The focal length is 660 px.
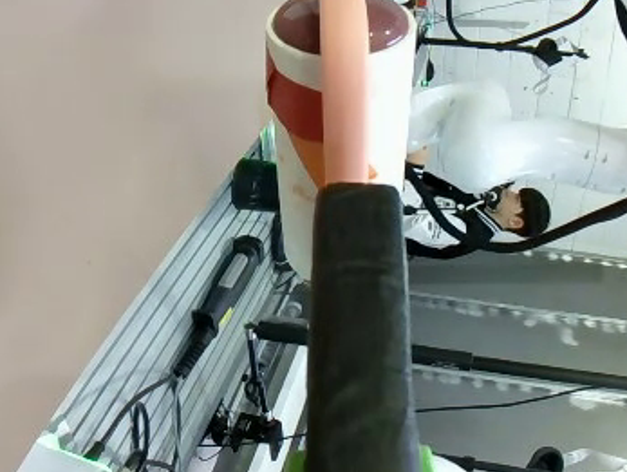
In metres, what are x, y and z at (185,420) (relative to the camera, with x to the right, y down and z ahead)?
(-0.181, 0.258, 0.884)

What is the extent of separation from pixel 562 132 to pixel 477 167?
15.2 centimetres

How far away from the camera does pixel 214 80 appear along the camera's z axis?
516 mm

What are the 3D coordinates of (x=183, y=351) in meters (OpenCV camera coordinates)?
(-0.176, 0.155, 0.862)

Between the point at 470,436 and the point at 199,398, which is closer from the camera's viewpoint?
the point at 199,398

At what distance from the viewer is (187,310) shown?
2.813ft

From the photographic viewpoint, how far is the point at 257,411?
1027mm

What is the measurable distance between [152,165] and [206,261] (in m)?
0.48

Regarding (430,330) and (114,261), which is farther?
(430,330)

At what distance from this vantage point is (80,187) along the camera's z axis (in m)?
0.36

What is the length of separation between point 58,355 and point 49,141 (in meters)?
0.12

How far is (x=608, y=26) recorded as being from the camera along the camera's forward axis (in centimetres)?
347.5

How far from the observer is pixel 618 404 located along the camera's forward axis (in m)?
3.33

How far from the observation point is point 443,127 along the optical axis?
40.28 inches

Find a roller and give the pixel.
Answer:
[342,56]

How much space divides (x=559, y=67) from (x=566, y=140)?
3095mm

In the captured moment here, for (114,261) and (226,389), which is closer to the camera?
(114,261)

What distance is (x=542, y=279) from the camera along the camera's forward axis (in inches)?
167.24
